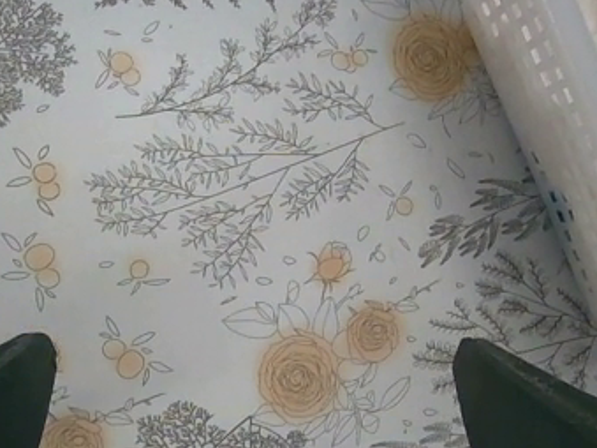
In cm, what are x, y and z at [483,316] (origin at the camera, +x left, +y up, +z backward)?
(-9.3, -4.7, -35.1)

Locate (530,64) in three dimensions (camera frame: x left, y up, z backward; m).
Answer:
(-0.100, 0.069, -0.309)

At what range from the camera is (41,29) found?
30.5 cm

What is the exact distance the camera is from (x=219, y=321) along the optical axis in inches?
12.26

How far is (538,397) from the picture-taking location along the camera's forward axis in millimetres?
108

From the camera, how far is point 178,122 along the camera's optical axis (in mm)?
318

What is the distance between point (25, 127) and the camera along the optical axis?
11.73 inches

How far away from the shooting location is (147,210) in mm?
309

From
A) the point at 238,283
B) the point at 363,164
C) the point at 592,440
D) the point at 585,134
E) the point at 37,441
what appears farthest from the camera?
the point at 363,164

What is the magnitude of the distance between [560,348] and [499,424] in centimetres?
25.9

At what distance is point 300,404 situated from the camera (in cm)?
31.8

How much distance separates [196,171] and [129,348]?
8.5 centimetres

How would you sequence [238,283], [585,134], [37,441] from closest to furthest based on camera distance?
[37,441] → [585,134] → [238,283]

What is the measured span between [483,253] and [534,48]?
10.4 cm

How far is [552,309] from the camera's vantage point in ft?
1.191

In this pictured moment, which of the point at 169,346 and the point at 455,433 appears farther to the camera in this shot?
the point at 455,433

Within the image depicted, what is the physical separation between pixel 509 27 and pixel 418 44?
54 millimetres

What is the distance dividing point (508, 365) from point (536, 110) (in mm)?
226

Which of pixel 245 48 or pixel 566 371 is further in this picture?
pixel 566 371

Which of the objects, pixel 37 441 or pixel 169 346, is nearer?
pixel 37 441

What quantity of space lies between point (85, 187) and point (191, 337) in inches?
3.20

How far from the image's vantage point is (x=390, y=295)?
13.29 inches

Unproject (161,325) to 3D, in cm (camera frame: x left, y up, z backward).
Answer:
(6.1, -4.5, -30.4)
